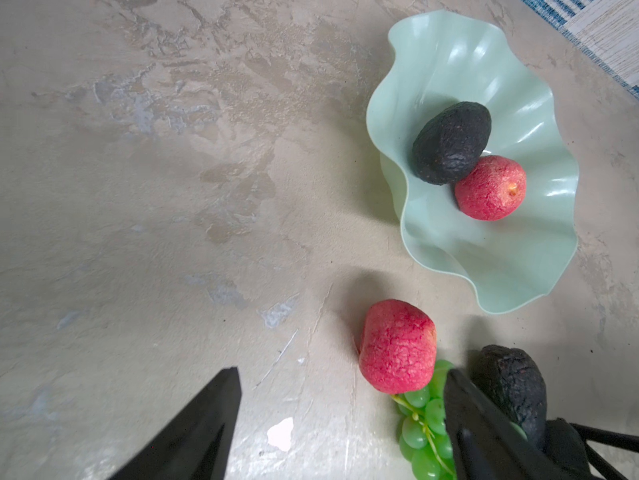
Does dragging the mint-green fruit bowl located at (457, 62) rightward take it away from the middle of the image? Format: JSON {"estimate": "yes"}
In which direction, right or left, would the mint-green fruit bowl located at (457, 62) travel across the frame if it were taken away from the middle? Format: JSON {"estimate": "right"}
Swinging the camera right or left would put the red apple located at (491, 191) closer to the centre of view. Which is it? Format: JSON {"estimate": "right"}
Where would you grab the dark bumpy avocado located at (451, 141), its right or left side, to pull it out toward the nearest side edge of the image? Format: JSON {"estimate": "right"}
